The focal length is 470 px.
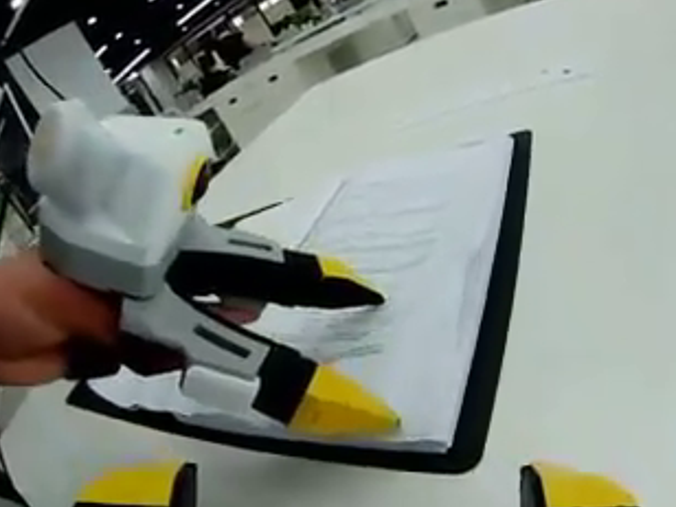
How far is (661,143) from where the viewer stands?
27.7 cm

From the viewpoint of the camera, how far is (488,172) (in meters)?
0.359

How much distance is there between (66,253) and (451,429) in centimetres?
18.5

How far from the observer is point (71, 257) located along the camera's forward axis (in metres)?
0.174

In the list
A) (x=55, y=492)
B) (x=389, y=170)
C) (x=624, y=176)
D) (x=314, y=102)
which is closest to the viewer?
(x=624, y=176)

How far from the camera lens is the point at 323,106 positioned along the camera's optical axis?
94.8 cm

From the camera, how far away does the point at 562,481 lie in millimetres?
86

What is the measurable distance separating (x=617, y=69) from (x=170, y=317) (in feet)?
1.603

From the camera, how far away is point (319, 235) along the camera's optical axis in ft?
1.373

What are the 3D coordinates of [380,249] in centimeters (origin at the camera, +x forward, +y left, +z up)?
(34.4, -3.2, 0.3)

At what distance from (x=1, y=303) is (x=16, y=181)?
2.431ft

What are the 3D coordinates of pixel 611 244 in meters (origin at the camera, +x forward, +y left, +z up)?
(0.235, -0.157, 0.006)

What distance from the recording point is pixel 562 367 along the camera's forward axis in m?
0.193

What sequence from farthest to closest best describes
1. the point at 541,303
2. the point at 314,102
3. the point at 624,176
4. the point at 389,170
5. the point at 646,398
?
the point at 314,102 → the point at 389,170 → the point at 624,176 → the point at 541,303 → the point at 646,398

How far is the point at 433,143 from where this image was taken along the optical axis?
482 millimetres

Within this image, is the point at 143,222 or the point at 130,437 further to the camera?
the point at 130,437

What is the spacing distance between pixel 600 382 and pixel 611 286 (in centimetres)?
6.1

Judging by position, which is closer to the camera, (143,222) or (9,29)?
(143,222)

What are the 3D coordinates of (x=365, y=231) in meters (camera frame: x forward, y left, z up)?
(0.379, -0.022, 0.018)

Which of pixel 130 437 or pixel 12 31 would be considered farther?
pixel 12 31

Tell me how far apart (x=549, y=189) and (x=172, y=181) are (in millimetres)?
255

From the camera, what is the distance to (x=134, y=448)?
317 millimetres

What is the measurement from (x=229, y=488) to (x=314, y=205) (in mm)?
313
